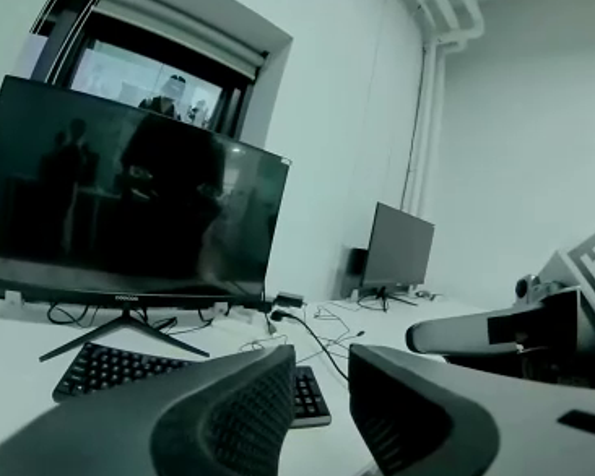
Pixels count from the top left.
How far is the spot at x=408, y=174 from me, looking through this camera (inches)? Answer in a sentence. From the viewpoint of this photo, the spot at x=408, y=174 is 61.8 inches away.
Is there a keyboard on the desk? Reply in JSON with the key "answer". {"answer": "yes"}
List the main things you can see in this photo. Monitors, keyboard, cables, white desk, window, gripper jaws
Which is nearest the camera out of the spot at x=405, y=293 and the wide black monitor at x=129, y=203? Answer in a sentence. Of the spot at x=405, y=293 and the wide black monitor at x=129, y=203, the one in front from the camera's view is the wide black monitor at x=129, y=203.
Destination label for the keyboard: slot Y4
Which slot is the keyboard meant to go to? Slot Y4
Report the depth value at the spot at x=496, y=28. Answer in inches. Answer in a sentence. In camera coordinates, the spot at x=496, y=28 has a depth of 49.1 inches.
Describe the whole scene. A white desk holds a large dark screen on the left and another screen farther back, with a black keyboard and loose cables between the gripper's jaws and the wall. A window with a blind is behind the large screen, and pale pipes run up the wall. The picture has a greenish tint, and dark figures are reflected in the large screen.
